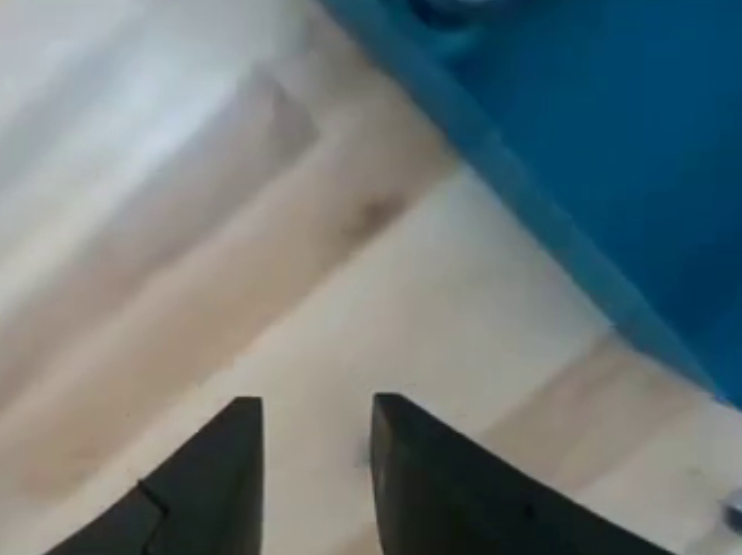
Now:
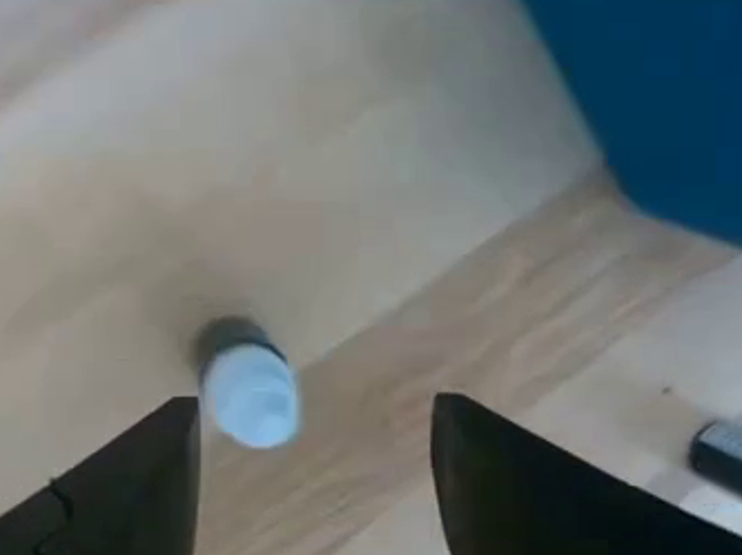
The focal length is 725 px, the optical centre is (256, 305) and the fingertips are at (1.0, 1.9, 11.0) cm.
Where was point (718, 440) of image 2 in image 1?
[739, 503]
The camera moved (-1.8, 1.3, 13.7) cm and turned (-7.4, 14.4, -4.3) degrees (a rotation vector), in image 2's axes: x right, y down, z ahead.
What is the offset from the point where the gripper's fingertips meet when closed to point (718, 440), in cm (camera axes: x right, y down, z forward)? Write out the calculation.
In image 1: (739, 503)
Lens distortion: small
Corrected for the turn = (739, 503) rotated by (7.4, -14.4, 4.3) degrees = (491, 412)
Parallax in x = 491 - 718 = -227 px
Pixels from centre = 491 - 256 = 235 px
Depth = (focal length × move right - pixels from centre × move ahead) / parallax = (725 × (-1.8) - 235 × 13.7) / (-227) = (-1305 - 3219.5) / (-227) = -4524.5 / (-227) = 19.9 cm
Right of the camera = (x - centre x) × depth / focal length = (718 - 256) × 19.9 / 725 = 12.7 cm
Down from the camera = (y - centre y) × depth / focal length = (440 - 305) × 19.9 / 725 = 3.7 cm
From the fingertips = (right, down, depth) - fingertips = (12.7, 3.7, 19.9) - (1.0, 1.9, 11.0) = (11.7, 1.8, 8.9) cm
Would the fingertips close on that exact spot? no
